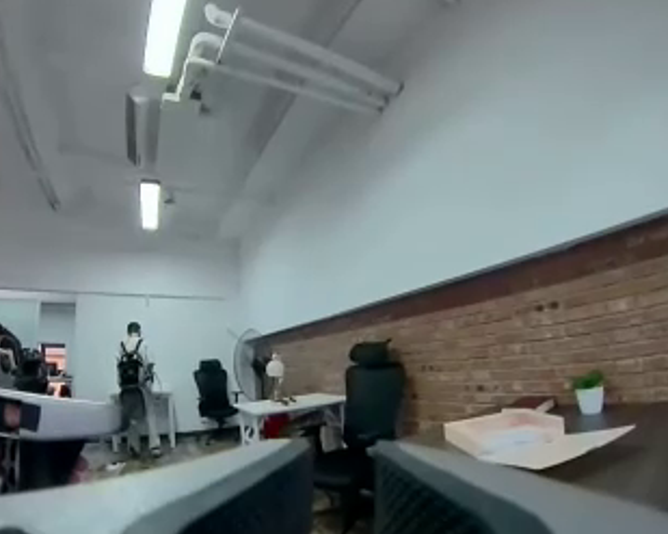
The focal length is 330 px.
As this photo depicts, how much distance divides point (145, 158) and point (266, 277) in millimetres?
2074

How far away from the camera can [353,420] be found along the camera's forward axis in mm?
2026

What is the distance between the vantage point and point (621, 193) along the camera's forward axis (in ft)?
3.078

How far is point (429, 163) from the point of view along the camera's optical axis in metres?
1.822

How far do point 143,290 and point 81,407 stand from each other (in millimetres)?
4997

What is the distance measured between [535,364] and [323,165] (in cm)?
242.3

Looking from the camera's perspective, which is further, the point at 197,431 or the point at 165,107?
the point at 197,431

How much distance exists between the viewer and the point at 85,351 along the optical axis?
3843 millimetres

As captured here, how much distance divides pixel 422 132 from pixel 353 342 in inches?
65.38

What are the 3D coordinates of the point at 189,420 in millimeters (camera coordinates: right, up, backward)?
(-2142, -2226, -4271)

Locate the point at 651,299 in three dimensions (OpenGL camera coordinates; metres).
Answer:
(1.183, -0.105, -0.908)

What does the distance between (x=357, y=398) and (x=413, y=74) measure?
2.212m

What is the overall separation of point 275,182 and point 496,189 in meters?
2.878

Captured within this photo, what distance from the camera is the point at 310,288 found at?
3.053 meters

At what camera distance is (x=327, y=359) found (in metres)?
2.941

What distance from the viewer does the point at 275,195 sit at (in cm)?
405.3

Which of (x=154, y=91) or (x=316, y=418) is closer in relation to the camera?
(x=154, y=91)

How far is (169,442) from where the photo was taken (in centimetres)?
388.6

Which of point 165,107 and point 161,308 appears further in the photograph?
point 161,308

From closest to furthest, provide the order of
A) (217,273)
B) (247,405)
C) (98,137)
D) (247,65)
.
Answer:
(247,65), (247,405), (98,137), (217,273)

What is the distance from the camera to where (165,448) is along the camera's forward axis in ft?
11.975

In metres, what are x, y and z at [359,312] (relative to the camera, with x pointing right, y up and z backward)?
(0.205, -0.364, -2.568)

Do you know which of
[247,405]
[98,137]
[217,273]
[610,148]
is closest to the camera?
[610,148]
